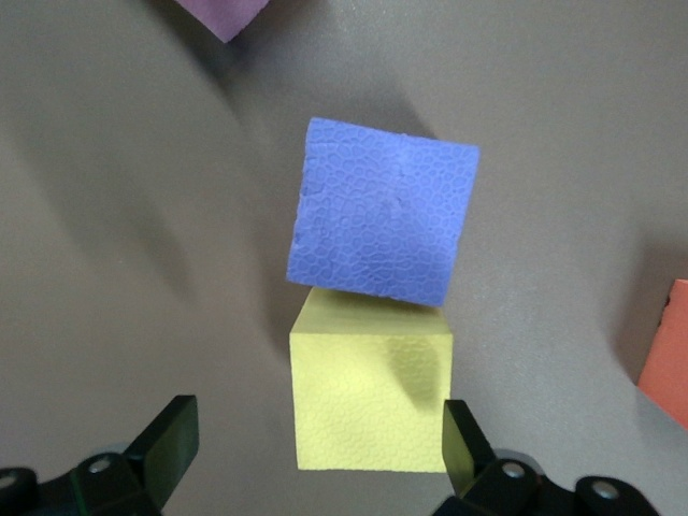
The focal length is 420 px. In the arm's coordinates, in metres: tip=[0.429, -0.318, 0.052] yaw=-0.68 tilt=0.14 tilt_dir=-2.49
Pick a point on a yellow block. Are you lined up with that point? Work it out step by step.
Yellow block: pixel (371, 357)
Spot straight below the gripper: (321, 420)
Error right in the picture ~ 0.019 m
Error up in the picture ~ 0.029 m
Picture right, in the arm's axes = (cos(yaw), sin(yaw)) = (cos(-0.68), sin(-0.68)) = (0.778, -0.629)
Picture up, in the arm's axes = (-sin(yaw), cos(yaw)) = (0.629, 0.778)
Move = error right * picture right + error up * picture up = 0.019 * (0.778, -0.629) + 0.029 * (0.629, 0.778) = (0.033, 0.011) m
Target = tip + move = (0.429, -0.318) + (0.033, 0.011) = (0.462, -0.307) m
Length of the move = sqrt(0.033**2 + 0.011**2) = 0.035 m
Lined up (within 0.02 m)? 0.035 >= 0.02, so no
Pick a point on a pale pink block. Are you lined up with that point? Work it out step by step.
Pale pink block: pixel (226, 16)
Spot straight below the gripper: (321, 420)
Error right in the picture ~ -0.037 m
Error up in the picture ~ 0.158 m
Picture right, in the arm's axes = (cos(yaw), sin(yaw)) = (cos(-0.68), sin(-0.68)) = (0.778, -0.629)
Picture up, in the arm's axes = (-sin(yaw), cos(yaw)) = (0.629, 0.778)
Move = error right * picture right + error up * picture up = -0.037 * (0.778, -0.629) + 0.158 * (0.629, 0.778) = (0.071, 0.146) m
Target = tip + move = (0.429, -0.318) + (0.071, 0.146) = (0.500, -0.172) m
Length of the move = sqrt(0.071**2 + 0.146**2) = 0.162 m
Lined up (within 0.02 m)? 0.162 >= 0.02, so no
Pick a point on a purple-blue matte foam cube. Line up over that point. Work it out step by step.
Purple-blue matte foam cube: pixel (385, 196)
Spot straight below the gripper: (321, 420)
Error right in the picture ~ 0.025 m
Error up in the picture ~ 0.087 m
Picture right, in the arm's axes = (cos(yaw), sin(yaw)) = (cos(-0.68), sin(-0.68)) = (0.778, -0.629)
Picture up, in the arm's axes = (-sin(yaw), cos(yaw)) = (0.629, 0.778)
Move = error right * picture right + error up * picture up = 0.025 * (0.778, -0.629) + 0.087 * (0.629, 0.778) = (0.074, 0.052) m
Target = tip + move = (0.429, -0.318) + (0.074, 0.052) = (0.503, -0.266) m
Length of the move = sqrt(0.074**2 + 0.052**2) = 0.090 m
Lined up before moving (within 0.02 m)? 0.090 >= 0.02, so no
